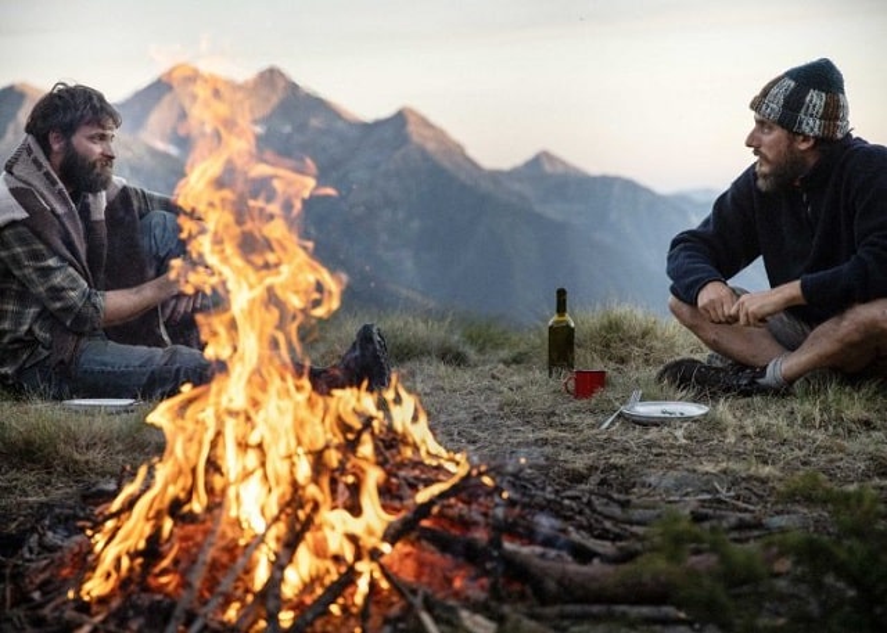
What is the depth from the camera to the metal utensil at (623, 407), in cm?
541.4
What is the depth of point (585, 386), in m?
5.89
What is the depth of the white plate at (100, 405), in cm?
541.4
